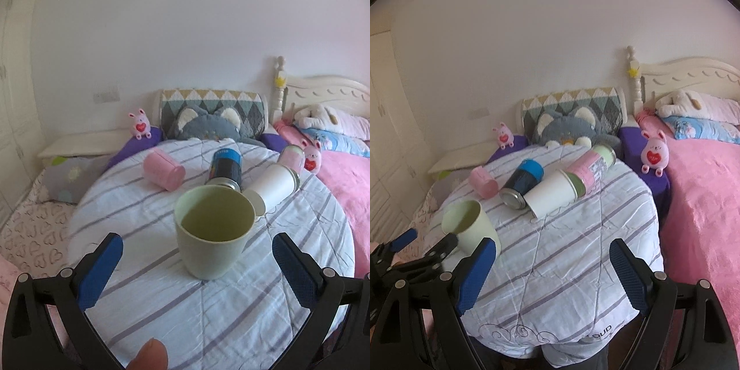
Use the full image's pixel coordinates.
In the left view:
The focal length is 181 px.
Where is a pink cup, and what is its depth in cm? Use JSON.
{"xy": [163, 170], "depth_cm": 32.8}
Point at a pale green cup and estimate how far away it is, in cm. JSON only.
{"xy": [212, 233], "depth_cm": 22.2}
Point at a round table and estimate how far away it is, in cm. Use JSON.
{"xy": [229, 305], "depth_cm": 17.5}
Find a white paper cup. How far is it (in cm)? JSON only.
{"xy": [273, 186], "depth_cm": 28.3}
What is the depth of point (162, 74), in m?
1.119
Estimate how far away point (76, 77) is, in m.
1.098
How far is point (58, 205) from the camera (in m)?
0.888
